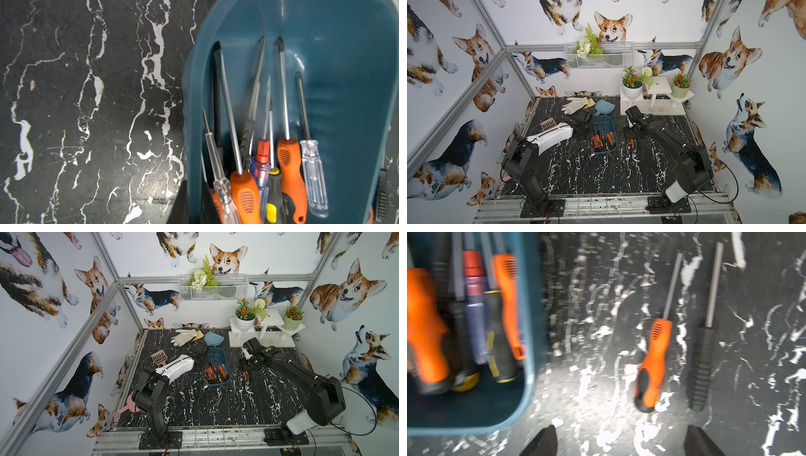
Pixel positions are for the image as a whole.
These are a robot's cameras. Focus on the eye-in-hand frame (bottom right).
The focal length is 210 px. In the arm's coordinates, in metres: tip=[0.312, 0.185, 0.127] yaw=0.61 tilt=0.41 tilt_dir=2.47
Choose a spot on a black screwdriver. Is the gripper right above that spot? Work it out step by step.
Black screwdriver: pixel (701, 362)
Going straight down, the gripper lands at: (638, 364)
Gap right in the image: about 0.058 m
Gap up in the image: about 0.008 m
Image right, in the arm's axes = (cos(yaw), sin(yaw)) = (cos(0.61), sin(0.61)) = (0.820, 0.573)
Image up, in the arm's axes = (-sin(yaw), cos(yaw)) = (-0.573, 0.820)
Move = gap right * image right + gap up * image up = 0.058 * (0.820, 0.573) + 0.008 * (-0.573, 0.820) = (0.043, 0.040) m
New position = tip + move = (0.312, 0.185) + (0.043, 0.040) = (0.355, 0.225) m
Length of the move = sqrt(0.043^2 + 0.040^2) = 0.059 m
Lined up (within 0.02 m)? 0.059 >= 0.02, so no
